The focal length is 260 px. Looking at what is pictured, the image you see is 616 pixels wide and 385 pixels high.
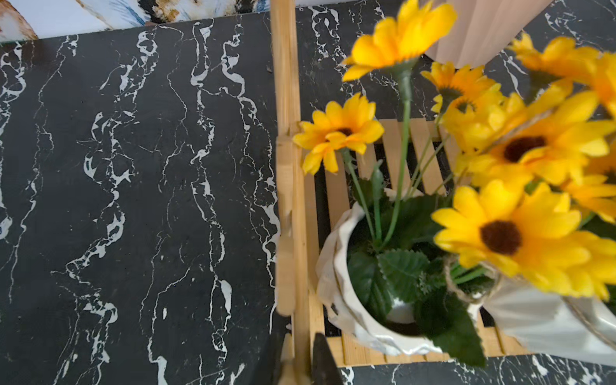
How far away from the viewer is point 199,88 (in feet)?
1.01

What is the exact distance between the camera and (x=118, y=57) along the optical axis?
31.9cm

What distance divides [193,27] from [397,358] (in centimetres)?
41.8

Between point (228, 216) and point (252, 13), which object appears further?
point (252, 13)

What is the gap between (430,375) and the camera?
214 mm

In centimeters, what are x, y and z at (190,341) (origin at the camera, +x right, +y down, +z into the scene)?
(-9.8, 11.6, 21.0)

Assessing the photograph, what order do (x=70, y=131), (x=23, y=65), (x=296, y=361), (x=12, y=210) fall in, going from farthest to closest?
1. (x=23, y=65)
2. (x=70, y=131)
3. (x=12, y=210)
4. (x=296, y=361)

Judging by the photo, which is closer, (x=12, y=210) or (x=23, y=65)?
(x=12, y=210)

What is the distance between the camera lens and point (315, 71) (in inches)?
12.91

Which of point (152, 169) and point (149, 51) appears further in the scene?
point (149, 51)

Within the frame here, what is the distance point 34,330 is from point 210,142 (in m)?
0.21

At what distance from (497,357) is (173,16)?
52.4cm

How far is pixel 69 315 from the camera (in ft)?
0.69

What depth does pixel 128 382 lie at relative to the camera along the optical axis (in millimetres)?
196

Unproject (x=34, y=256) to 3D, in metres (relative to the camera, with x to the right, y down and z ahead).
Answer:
(-0.251, 0.055, 0.226)

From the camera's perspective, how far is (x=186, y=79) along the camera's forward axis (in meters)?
0.31

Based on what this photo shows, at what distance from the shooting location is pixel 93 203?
24.8 cm

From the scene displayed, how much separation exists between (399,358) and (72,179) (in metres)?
0.34

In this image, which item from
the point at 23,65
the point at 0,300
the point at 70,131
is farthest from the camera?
the point at 23,65

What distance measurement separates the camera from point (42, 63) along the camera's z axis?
30.9cm

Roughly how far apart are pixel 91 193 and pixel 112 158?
0.132 ft

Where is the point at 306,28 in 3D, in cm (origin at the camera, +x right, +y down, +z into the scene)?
(-0.3, -20.5, 35.6)
